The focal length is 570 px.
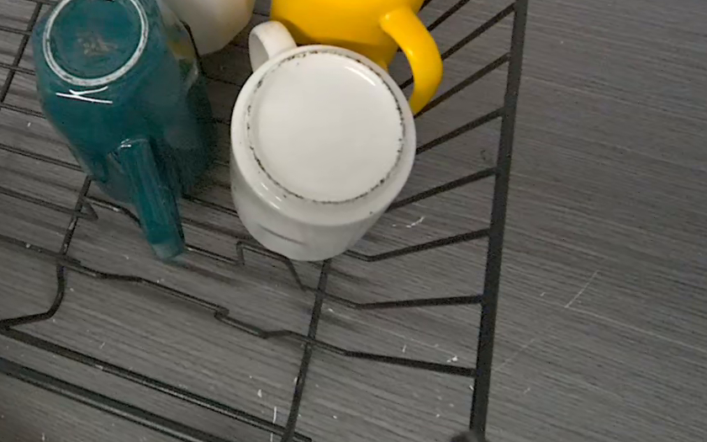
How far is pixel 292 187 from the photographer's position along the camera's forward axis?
245 millimetres

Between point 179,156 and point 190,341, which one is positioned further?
point 190,341

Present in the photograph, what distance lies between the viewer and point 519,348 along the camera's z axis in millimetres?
358

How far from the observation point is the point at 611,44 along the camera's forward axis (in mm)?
415

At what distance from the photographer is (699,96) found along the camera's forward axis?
41.3 centimetres

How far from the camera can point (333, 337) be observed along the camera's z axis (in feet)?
1.12

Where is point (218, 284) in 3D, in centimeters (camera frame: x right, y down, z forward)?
(-8.3, 3.6, 33.7)

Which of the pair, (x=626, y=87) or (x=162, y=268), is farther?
(x=626, y=87)

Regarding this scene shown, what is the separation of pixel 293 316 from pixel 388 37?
6.16 inches

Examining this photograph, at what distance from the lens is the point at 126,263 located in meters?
0.33

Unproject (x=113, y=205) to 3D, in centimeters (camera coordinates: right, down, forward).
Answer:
(-14.9, -0.8, 33.0)

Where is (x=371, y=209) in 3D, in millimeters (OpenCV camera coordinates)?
(5, -5, 255)

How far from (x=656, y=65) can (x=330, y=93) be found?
10.02 inches

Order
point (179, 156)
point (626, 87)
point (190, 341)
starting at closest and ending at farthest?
point (179, 156), point (190, 341), point (626, 87)

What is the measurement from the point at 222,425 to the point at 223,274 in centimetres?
7.7

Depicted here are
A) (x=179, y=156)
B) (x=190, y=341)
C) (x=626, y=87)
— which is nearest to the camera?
(x=179, y=156)

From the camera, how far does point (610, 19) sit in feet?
1.38

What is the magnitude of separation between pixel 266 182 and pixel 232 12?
124 mm

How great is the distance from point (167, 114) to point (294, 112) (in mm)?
58

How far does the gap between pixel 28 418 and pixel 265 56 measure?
234mm

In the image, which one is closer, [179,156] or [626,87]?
[179,156]

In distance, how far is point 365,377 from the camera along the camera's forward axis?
1.116 feet

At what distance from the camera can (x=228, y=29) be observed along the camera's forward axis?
32.5 centimetres
